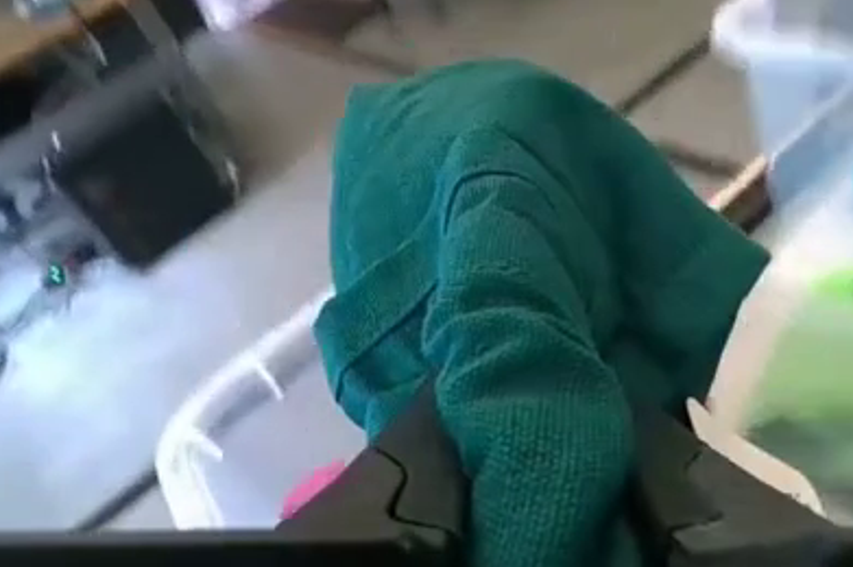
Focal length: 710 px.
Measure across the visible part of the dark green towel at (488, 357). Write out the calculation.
Actual span ≈ 6.7 cm
Edges: (320, 315), (684, 406)
Apparent span = sqrt((684 - 320)^2 + (406 - 315)^2) = 375 px
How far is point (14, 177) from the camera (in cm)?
272.0
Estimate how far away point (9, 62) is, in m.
2.481
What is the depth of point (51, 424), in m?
2.201
